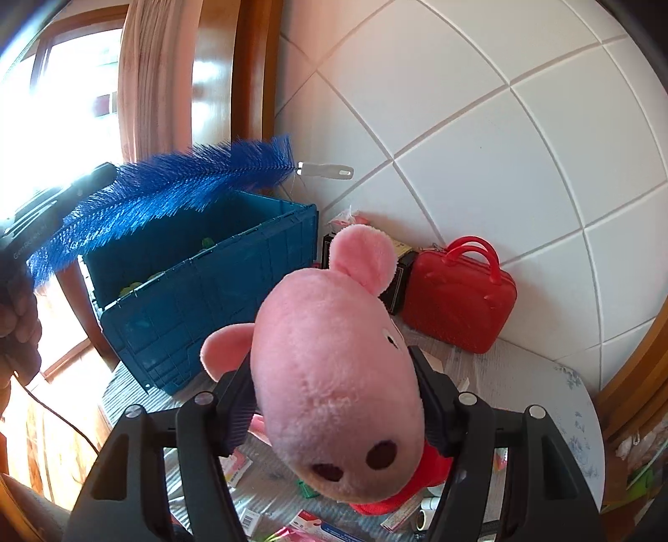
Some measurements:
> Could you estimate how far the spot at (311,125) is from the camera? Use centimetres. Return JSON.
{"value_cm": 76.0}
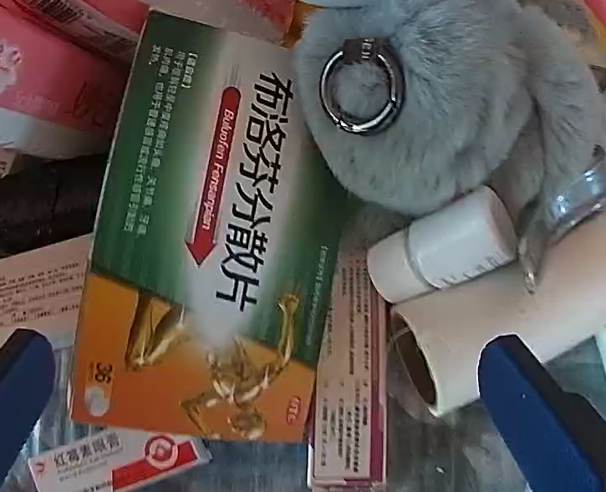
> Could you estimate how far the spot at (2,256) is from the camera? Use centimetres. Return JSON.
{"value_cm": 20.9}
